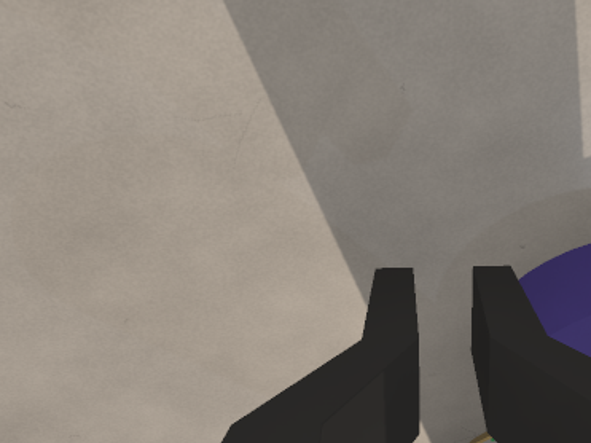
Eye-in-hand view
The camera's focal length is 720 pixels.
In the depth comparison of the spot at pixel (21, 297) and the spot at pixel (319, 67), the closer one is the spot at pixel (319, 67).
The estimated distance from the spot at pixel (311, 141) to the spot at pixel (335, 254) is 3 cm.
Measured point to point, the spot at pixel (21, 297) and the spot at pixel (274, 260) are 6 cm apart.
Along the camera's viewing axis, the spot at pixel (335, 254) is 17 cm out.
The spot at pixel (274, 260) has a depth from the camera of 17 cm.
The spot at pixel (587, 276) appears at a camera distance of 16 cm.
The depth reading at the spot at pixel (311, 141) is 14 cm.
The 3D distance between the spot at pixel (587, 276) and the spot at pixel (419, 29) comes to 8 cm.
